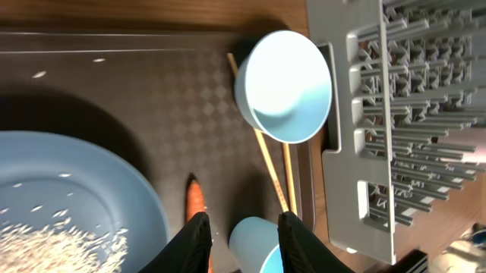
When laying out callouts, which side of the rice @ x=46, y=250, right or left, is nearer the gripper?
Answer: right
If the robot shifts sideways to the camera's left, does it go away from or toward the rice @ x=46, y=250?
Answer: toward
